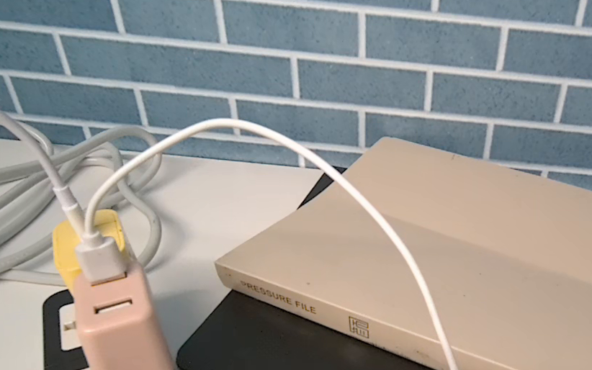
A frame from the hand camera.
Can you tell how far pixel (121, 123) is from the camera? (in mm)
roughly 580mm
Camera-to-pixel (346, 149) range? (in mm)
roughly 491mm
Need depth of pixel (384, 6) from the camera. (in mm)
roughly 424mm
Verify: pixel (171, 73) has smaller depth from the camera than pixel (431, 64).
no
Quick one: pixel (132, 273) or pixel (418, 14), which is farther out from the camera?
pixel (418, 14)
